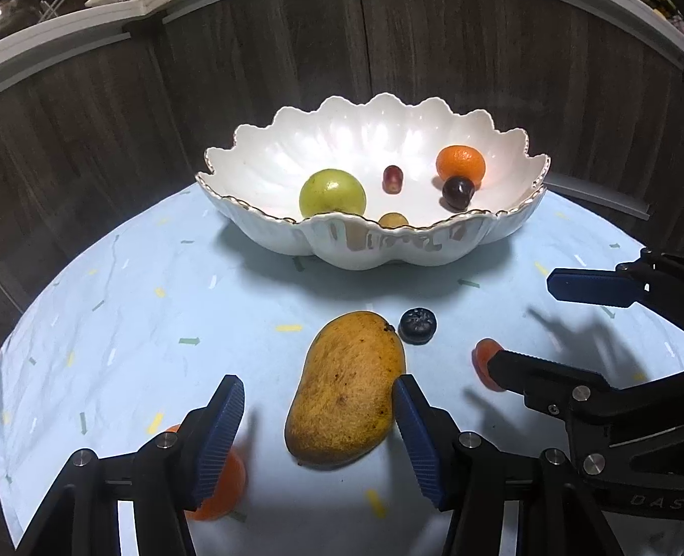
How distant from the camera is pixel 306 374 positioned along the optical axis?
0.435 ft

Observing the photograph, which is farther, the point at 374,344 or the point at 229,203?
the point at 229,203

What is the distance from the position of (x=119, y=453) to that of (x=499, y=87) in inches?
22.82

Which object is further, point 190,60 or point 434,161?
point 190,60

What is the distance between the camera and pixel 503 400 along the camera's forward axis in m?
0.135

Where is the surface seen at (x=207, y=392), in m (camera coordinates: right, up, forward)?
(-0.074, -0.063, 0.150)

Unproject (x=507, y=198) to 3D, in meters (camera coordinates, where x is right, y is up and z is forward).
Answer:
(0.135, 0.066, 0.220)

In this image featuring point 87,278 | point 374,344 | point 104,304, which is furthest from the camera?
point 87,278

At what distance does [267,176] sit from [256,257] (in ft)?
0.338

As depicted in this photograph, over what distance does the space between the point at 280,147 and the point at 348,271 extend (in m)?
0.179

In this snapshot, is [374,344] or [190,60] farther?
[190,60]

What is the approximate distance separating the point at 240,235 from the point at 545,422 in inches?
10.22

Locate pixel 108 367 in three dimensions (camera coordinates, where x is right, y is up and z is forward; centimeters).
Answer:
(-16.0, -5.9, 16.0)

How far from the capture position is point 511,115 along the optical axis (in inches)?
14.89

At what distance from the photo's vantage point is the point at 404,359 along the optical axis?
13.5cm

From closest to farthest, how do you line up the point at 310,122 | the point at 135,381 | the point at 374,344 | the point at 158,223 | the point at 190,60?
the point at 374,344 < the point at 135,381 < the point at 158,223 < the point at 310,122 < the point at 190,60

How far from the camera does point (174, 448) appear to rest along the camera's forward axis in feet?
0.213

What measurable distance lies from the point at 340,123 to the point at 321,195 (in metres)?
0.182

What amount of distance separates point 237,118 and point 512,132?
1.472 feet

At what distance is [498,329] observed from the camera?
0.166 m

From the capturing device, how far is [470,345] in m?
0.161

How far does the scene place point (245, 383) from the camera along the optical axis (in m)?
0.155

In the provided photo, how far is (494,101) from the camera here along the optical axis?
37.1cm
